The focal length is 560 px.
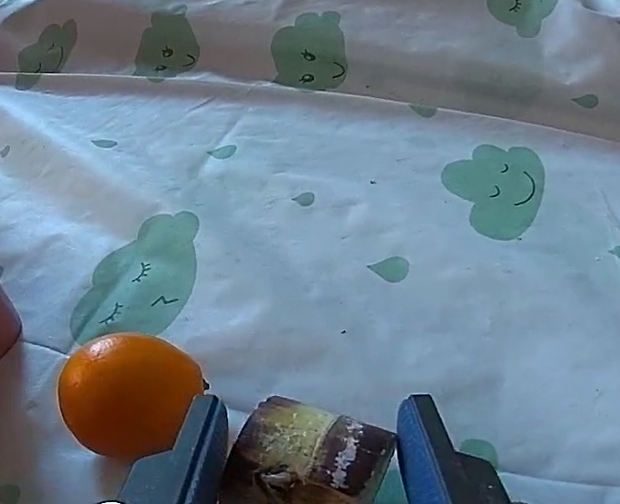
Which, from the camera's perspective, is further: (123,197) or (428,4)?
(428,4)

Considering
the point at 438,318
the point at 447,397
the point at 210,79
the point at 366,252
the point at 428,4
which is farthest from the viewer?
the point at 210,79

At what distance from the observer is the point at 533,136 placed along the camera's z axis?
251 mm

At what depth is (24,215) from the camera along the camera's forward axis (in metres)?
0.231

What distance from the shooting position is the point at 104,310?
0.185 metres

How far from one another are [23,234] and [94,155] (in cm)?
5.5

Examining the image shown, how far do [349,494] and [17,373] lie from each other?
0.127 m

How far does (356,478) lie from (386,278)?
0.095 meters

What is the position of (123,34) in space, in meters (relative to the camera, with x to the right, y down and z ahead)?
(-0.120, -0.141, 0.327)

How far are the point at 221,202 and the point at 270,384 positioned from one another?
0.090 m

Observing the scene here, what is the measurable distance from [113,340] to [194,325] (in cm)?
3.8

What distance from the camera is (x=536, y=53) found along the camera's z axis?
258mm

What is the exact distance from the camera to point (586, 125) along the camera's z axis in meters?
0.250

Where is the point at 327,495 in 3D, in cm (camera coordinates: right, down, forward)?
(0.3, 4.7, 10.1)

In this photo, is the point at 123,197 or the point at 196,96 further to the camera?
the point at 196,96

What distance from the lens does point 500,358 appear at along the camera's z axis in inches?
6.31

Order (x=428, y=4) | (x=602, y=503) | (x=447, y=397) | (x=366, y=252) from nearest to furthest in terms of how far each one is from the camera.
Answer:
(x=602, y=503), (x=447, y=397), (x=366, y=252), (x=428, y=4)

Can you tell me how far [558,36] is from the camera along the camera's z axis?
255 millimetres

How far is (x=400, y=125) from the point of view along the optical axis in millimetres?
261

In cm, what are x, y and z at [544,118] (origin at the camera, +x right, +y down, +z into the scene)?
(11.7, -6.7, 25.6)

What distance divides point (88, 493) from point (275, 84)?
23.1 centimetres

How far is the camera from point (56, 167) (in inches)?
9.94

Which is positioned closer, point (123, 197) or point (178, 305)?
point (178, 305)
